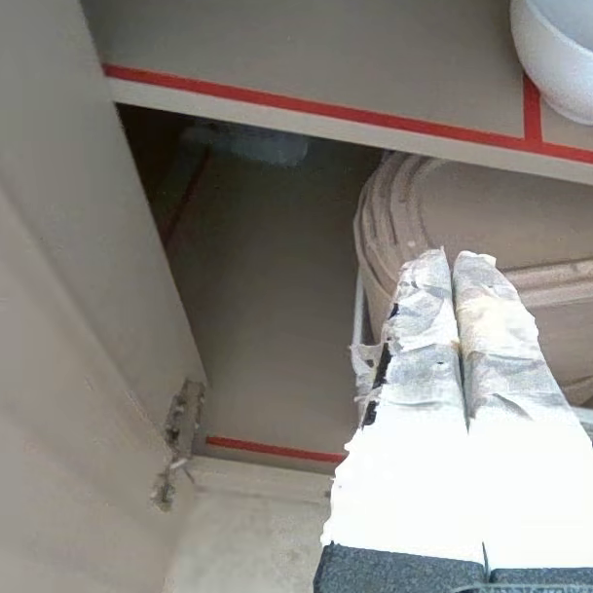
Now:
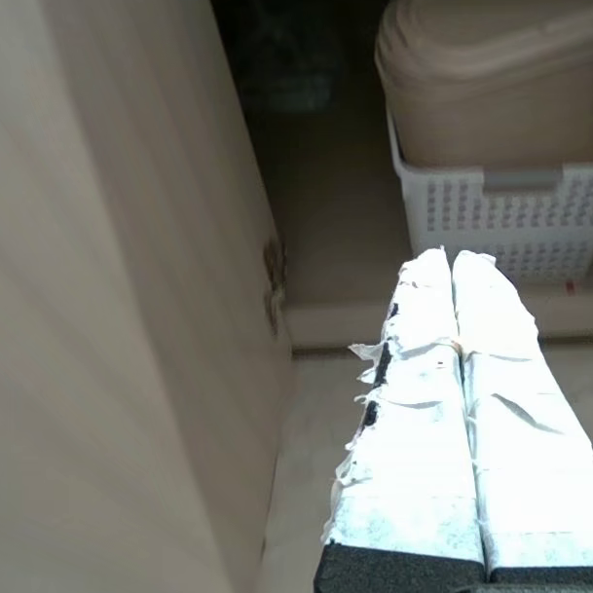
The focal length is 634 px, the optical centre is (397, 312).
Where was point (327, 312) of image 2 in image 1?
[242, 469]
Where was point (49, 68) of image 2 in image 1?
out of view
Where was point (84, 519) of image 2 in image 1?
out of view
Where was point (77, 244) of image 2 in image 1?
out of view
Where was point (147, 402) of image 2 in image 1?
out of view
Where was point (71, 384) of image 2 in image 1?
out of view
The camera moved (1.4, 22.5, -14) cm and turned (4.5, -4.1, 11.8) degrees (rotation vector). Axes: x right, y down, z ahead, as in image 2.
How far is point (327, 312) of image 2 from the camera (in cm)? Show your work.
Same point in image 1: (242, 469)
Lens distortion: small
Without the rotation = (242, 469) rotated by (-4.5, 4.1, -11.8) degrees = (327, 545)
Disparity in y = 545 − 312 = 233 px
Pixels from centre = 545 − 312 = 233 px
Depth = (focal length × move down − pixels from centre × move ahead) ÷ disparity = (634 × 22.5 − 233 × (-14)) ÷ 233 = (14265 − (-3262)) ÷ 233 = 17527 ÷ 233 = 75.2 cm
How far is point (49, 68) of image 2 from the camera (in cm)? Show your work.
Same point in image 1: out of view, so can't triangulate
Estimated depth ≈ 29.8 cm
